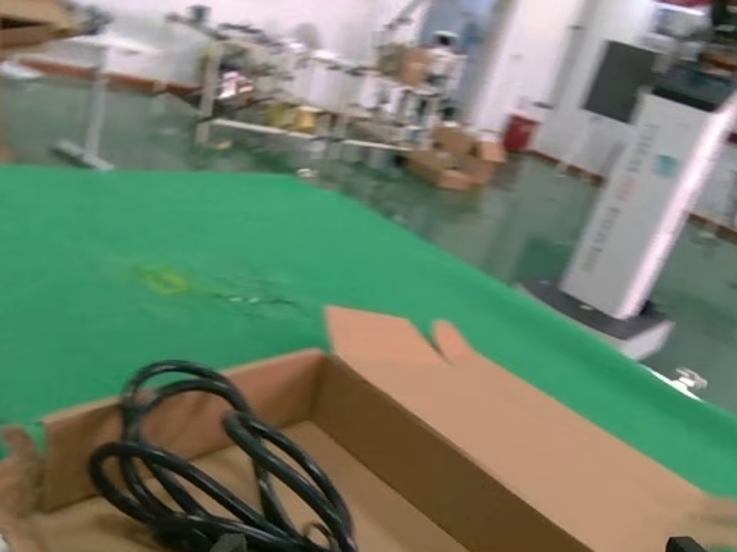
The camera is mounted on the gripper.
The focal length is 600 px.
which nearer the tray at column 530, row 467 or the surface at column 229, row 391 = the surface at column 229, row 391
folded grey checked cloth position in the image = no folded grey checked cloth in this image
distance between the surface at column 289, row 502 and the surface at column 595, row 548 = 16.7cm
